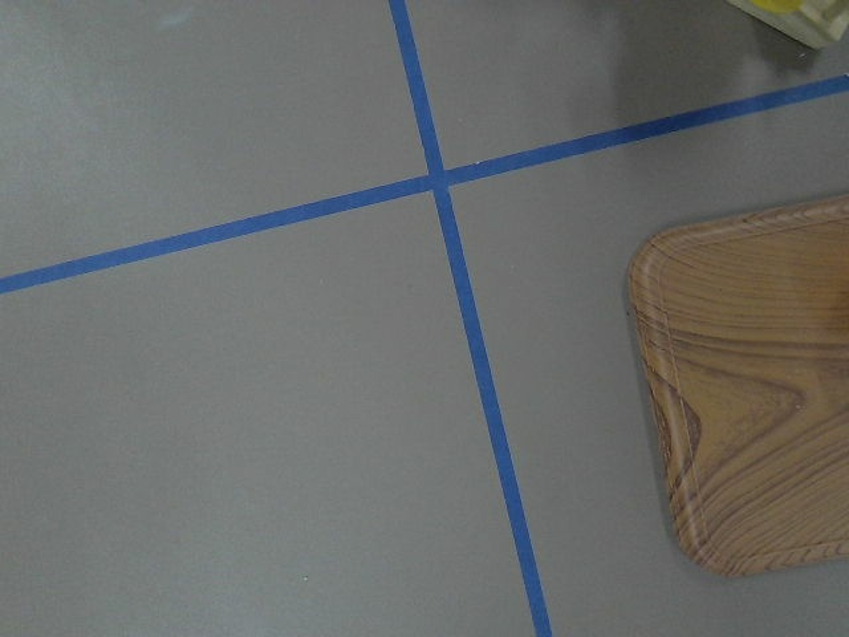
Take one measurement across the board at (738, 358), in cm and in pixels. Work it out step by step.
Real span ≈ 21.9 cm
Edges: (738, 216), (738, 575)
Apparent span = 575 - 216 = 359 px
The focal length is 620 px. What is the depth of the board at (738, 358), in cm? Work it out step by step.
Distance from the camera = focal length · real span / apparent span = 620 · 21.9 / 359 = 37.8 cm
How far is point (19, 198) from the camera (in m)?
0.401
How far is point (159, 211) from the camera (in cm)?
39.8
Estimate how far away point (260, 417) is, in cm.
39.8
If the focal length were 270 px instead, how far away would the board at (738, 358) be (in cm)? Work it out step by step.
Distance from the camera = focal length · real span / apparent span = 270 · 21.9 / 359 = 16.5 cm
